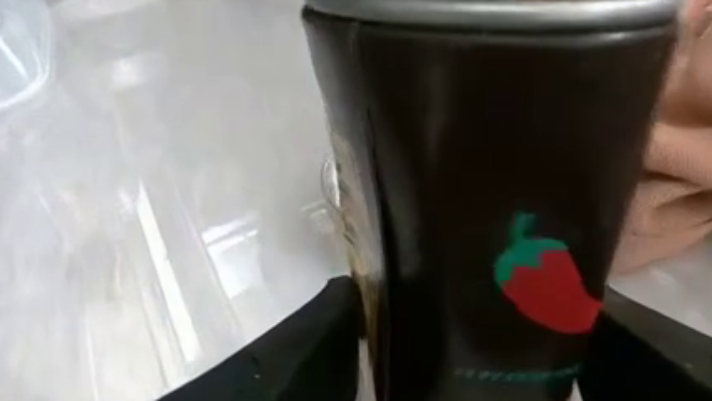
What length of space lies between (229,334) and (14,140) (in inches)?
6.45

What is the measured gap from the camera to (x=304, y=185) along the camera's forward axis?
0.693 feet

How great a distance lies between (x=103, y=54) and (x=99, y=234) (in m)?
0.14

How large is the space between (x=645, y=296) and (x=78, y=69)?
293mm

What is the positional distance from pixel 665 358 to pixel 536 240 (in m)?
0.02

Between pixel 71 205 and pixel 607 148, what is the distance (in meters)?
0.22

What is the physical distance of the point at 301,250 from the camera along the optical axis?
0.617 ft

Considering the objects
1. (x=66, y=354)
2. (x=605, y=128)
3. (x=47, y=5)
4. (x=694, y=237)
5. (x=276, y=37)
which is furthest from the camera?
(x=47, y=5)

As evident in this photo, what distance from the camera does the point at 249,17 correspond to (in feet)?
1.04

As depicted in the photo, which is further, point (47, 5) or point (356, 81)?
point (47, 5)

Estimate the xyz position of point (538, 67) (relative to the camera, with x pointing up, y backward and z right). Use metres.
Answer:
(0.014, -0.055, 0.019)

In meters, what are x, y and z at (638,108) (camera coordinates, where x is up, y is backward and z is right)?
(0.011, -0.059, 0.032)

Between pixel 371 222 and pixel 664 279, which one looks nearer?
pixel 371 222

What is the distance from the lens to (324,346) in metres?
0.08

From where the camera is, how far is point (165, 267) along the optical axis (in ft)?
0.64

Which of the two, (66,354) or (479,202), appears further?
(66,354)

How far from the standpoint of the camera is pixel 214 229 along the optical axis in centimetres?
20.3

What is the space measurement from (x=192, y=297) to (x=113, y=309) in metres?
0.03

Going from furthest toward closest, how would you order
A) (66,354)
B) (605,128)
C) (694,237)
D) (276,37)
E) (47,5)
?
(47,5) > (276,37) > (66,354) > (694,237) > (605,128)

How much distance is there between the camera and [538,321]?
0.07 metres

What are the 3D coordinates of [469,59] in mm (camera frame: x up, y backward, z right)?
(15, -56, 12)

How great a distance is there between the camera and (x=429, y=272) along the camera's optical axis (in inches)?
2.78

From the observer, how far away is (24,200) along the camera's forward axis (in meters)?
0.23
